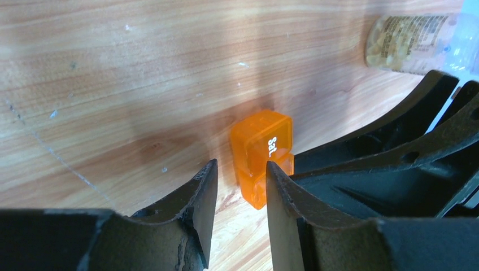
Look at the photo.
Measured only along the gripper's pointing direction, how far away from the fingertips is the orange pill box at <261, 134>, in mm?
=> 11 mm
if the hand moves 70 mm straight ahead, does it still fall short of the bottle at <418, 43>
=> yes
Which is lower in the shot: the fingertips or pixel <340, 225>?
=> pixel <340, 225>
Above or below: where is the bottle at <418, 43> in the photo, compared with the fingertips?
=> above
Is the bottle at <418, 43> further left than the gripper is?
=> no
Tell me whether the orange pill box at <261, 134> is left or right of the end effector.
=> right
